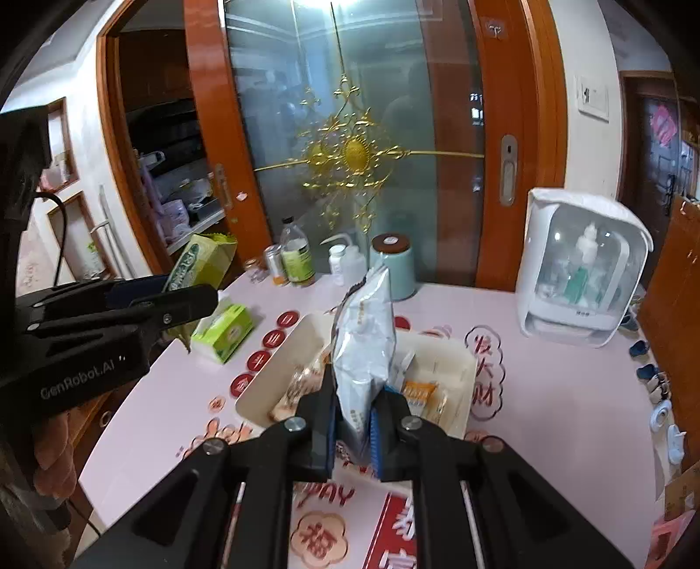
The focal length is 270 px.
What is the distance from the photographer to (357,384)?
9.3cm

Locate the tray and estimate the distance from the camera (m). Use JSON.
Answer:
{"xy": [271, 377], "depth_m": 0.427}

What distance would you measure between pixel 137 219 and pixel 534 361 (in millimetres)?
1582

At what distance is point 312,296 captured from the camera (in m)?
0.704

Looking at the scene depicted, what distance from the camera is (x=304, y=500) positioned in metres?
0.306

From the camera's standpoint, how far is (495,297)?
598mm

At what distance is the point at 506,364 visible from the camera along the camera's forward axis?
0.444 metres

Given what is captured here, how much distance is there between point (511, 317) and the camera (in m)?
0.537

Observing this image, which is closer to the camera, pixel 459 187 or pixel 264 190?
pixel 459 187

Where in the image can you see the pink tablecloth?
(569, 416)

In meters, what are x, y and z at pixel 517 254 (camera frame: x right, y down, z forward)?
(0.409, -0.114, 0.561)

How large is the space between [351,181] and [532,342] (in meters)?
0.563

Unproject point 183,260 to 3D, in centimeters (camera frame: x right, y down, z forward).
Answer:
(-10.5, -2.5, 14.3)

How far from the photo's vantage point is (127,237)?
1082 mm

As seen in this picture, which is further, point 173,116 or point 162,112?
point 173,116

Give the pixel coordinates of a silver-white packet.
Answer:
(363, 342)

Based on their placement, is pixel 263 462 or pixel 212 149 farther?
pixel 212 149

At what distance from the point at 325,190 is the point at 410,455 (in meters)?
0.689

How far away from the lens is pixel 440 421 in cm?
34.7

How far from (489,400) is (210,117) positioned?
3.280 feet
